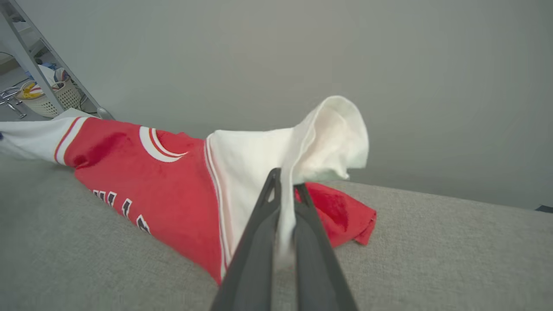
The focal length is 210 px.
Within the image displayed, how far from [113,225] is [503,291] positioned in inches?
12.95

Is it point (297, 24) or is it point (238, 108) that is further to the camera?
point (238, 108)

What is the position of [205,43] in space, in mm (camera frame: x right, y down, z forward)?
(-115, -182, 340)

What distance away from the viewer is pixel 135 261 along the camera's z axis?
0.572 ft

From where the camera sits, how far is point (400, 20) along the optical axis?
0.808 feet

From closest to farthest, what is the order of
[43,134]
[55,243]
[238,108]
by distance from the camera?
1. [55,243]
2. [43,134]
3. [238,108]

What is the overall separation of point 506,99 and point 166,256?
443mm

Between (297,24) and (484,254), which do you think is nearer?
(484,254)

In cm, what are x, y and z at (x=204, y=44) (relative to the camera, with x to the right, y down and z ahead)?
(-11.7, -18.2, 34.2)

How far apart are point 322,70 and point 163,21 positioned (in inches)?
10.44

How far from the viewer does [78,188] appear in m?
0.236

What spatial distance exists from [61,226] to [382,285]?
298mm

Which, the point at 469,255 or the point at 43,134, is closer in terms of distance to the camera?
the point at 469,255

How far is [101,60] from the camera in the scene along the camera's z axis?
0.434 metres

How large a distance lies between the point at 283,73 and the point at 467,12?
0.771 ft

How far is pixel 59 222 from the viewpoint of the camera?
20.6 centimetres

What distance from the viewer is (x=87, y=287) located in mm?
161

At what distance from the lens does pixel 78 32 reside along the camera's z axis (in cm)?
39.2

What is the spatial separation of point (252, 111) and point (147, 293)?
1.091ft

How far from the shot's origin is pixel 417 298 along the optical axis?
14.5 centimetres

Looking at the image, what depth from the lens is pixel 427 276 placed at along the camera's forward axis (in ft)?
0.506

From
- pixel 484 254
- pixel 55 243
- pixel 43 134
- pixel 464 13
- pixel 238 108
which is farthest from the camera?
pixel 238 108

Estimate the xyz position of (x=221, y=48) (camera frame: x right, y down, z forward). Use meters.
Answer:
(-0.088, -0.173, 0.338)
